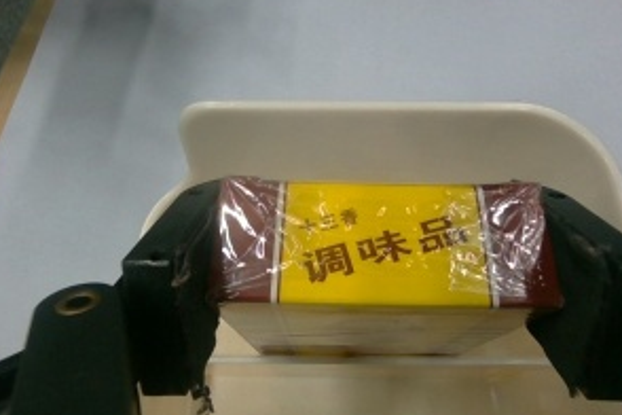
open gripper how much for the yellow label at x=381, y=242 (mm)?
My estimate is 17 millimetres.
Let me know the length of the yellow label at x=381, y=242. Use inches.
Maybe 1.2 inches.
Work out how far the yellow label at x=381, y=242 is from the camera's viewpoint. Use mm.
66 millimetres, roughly.
